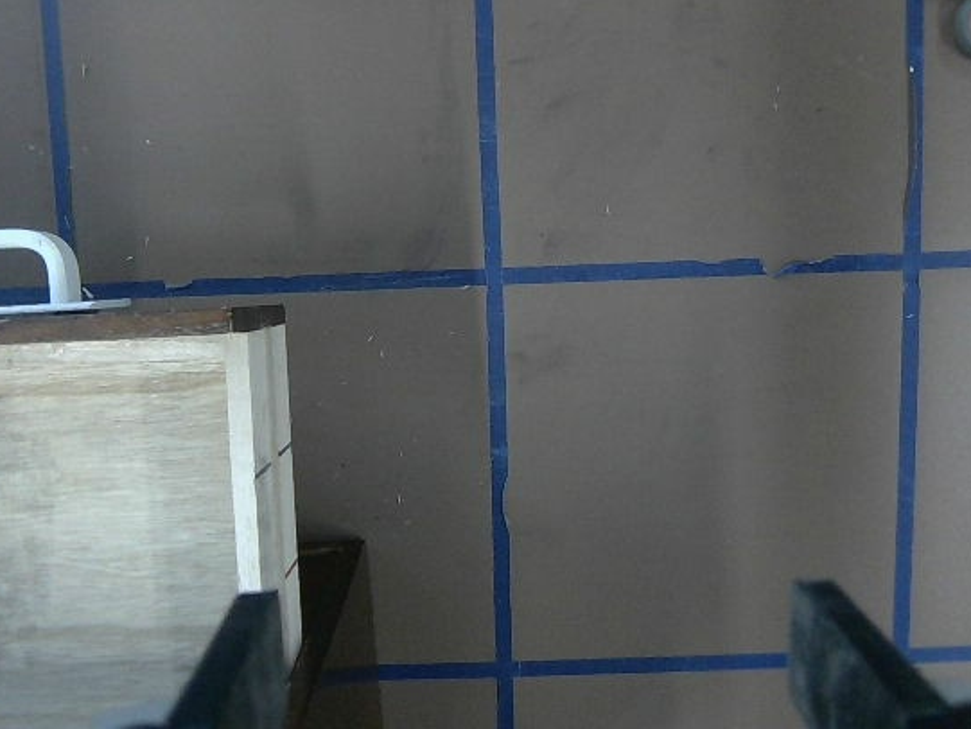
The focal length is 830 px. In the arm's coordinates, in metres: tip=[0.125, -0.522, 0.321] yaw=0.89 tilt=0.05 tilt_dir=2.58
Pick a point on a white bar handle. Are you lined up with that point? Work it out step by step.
White bar handle: pixel (60, 261)
Going straight down, the gripper lands at: (498, 373)
Offset right in the image ≈ -0.174 m
Offset up in the image ≈ 0.070 m
Image right, in the arm's axes = (cos(yaw), sin(yaw)) = (cos(0.89), sin(0.89)) = (0.629, 0.777)
Image up, in the arm's axes = (-sin(yaw), cos(yaw)) = (-0.777, 0.629)
Move = offset right × image right + offset up × image up = -0.174 × (0.629, 0.777) + 0.070 × (-0.777, 0.629) = (-0.164, -0.091) m
New position = tip + move = (0.125, -0.522) + (-0.164, -0.091) = (-0.039, -0.613) m
Length of the move = √((-0.164)² + (-0.091)²) = 0.188 m
Lined up (within 0.02 m)? 0.188 ≥ 0.02, so no
